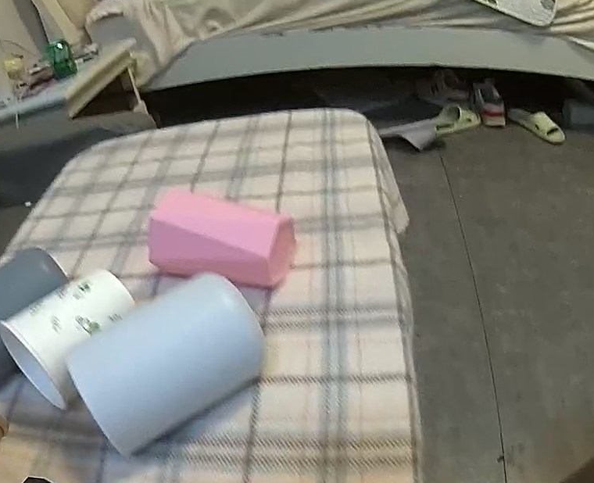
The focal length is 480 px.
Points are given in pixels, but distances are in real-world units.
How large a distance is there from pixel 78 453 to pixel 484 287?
964 mm

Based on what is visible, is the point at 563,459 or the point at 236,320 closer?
the point at 236,320

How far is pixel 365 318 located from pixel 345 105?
1.630 m

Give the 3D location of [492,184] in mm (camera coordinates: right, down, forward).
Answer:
(580, -192, 1361)

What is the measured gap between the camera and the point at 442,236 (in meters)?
1.193

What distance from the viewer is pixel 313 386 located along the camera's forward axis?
0.922 feet

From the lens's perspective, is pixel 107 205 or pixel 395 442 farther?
pixel 107 205

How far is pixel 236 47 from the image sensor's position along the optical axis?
4.959ft

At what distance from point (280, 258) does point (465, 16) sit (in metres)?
1.374

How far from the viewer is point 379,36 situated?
56.84 inches

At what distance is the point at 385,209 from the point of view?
1.373ft

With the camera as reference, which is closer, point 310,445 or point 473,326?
point 310,445

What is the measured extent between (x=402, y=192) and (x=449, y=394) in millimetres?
667

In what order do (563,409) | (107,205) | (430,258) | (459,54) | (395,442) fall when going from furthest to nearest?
(459,54) > (430,258) > (563,409) > (107,205) > (395,442)

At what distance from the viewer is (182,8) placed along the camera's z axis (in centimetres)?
146.8

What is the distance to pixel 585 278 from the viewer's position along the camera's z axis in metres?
1.027

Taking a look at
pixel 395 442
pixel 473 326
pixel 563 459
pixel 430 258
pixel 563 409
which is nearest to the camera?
pixel 395 442

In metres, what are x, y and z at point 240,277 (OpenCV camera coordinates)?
(-0.040, 0.026, 0.341)

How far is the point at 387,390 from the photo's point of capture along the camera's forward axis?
0.892ft

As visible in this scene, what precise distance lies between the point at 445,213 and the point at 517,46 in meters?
0.675

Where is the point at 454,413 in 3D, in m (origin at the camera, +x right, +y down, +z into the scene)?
(0.292, 0.301, 0.802)

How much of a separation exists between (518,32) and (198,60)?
105.7cm

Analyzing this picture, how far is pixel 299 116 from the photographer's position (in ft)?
1.963
